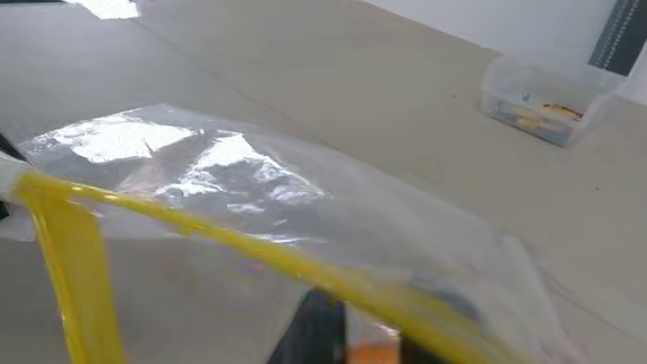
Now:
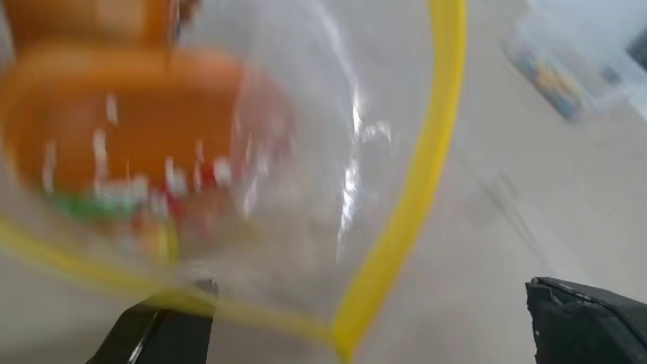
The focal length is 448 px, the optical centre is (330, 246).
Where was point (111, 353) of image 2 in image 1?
on the gripper
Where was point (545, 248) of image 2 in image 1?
[579, 291]
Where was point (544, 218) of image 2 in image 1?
[570, 261]
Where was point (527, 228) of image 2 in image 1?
[556, 279]
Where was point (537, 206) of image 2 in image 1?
[559, 251]
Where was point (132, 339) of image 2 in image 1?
on the gripper
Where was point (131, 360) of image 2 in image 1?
on the gripper
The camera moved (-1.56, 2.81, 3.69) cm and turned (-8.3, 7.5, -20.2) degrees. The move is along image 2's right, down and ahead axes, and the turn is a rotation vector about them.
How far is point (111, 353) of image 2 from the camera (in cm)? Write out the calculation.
In image 1: it moves with the camera, so can't triangulate
Estimated depth ≈ 6.7 cm
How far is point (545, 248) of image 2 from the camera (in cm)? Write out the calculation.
In image 1: (579, 291)
Lens distortion: small
With the camera's turn undone = (579, 291) rotated by (8.3, -7.5, 20.2) degrees = (488, 294)
Disparity in x = 488 − 545 = -57 px
Pixels from centre = 488 − 330 = 158 px
Depth = (focal length × move right − pixels from centre × move ahead) ÷ disparity = (448 × (-1.56) − 158 × 3.69) ÷ (-57) = (-698.88 − 583.02) ÷ (-57) = -1281.9 ÷ (-57) = 22.5 cm
